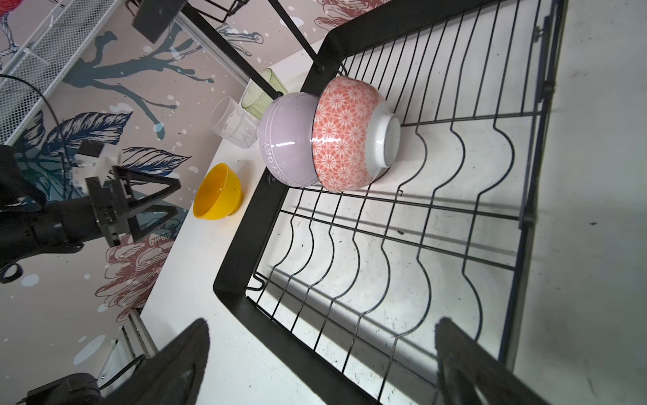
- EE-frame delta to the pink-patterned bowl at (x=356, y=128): Right by 31 millimetres, up by 50 millimetres and forward by 139 millimetres
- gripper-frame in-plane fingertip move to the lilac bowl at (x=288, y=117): Left by 34 millimetres and up by 50 millimetres
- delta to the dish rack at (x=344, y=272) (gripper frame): Right by 27 millimetres, down by 94 millimetres and forward by 130 millimetres
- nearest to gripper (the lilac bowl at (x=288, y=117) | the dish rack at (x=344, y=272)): The dish rack
